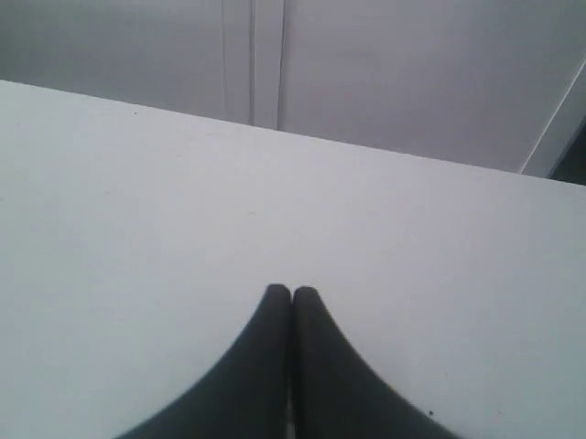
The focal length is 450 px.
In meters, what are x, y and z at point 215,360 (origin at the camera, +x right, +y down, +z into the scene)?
(-0.054, 0.114, 0.322)

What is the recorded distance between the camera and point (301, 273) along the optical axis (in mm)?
380

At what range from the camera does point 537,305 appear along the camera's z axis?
36.8 cm

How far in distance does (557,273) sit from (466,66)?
0.565 m

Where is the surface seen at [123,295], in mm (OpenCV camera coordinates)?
(-133, 75, 357)

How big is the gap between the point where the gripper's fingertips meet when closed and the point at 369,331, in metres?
0.242

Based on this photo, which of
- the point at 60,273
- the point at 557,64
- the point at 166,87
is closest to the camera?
the point at 60,273

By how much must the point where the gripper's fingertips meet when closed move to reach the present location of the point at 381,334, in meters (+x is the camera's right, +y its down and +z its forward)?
(0.068, 0.070, 0.224)

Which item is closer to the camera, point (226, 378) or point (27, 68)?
point (226, 378)

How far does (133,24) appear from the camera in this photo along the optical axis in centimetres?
95.4

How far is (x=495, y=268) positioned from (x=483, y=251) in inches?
0.78

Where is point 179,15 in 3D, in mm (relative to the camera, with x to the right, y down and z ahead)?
(-227, -374, 918)

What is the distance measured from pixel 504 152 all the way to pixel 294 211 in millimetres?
698

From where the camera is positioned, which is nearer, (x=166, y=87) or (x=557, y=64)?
(x=557, y=64)

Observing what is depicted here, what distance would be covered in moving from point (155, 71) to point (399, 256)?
0.813 metres

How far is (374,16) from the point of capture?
2.708 ft

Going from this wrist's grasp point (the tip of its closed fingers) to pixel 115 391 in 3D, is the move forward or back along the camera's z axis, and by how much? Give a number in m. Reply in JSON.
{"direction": "forward", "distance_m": 0.184}

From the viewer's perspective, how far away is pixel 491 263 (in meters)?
0.397

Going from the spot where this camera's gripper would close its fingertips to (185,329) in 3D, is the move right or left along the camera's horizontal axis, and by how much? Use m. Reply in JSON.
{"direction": "left", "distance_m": 0.079}

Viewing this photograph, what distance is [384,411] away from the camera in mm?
69

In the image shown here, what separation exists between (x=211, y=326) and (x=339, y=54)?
68.2 centimetres

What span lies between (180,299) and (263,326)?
0.282 metres

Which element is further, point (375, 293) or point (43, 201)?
point (43, 201)

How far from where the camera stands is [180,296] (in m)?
0.359

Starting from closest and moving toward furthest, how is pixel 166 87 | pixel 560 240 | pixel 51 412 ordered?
pixel 51 412 < pixel 560 240 < pixel 166 87

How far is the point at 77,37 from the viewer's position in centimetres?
100.5

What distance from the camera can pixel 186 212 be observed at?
42.3 centimetres
